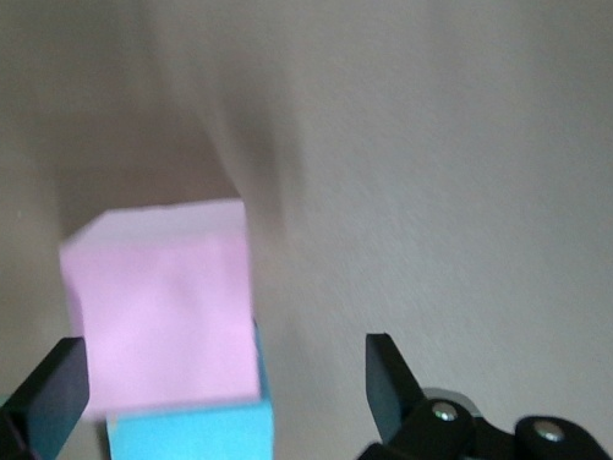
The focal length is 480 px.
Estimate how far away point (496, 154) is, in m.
0.215
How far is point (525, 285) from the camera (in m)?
0.225
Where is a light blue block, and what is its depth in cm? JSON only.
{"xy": [229, 432], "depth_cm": 16.5}
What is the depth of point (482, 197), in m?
0.218
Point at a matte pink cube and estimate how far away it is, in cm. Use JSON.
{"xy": [156, 277], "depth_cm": 15.5}
